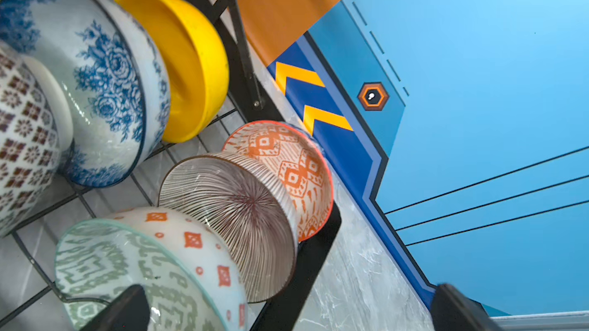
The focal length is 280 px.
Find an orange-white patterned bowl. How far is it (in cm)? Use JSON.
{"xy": [267, 141], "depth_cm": 24.5}
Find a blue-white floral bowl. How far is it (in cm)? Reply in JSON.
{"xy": [57, 22], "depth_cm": 15.2}
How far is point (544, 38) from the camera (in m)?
0.317
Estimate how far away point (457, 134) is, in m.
0.398
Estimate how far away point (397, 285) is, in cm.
47.2
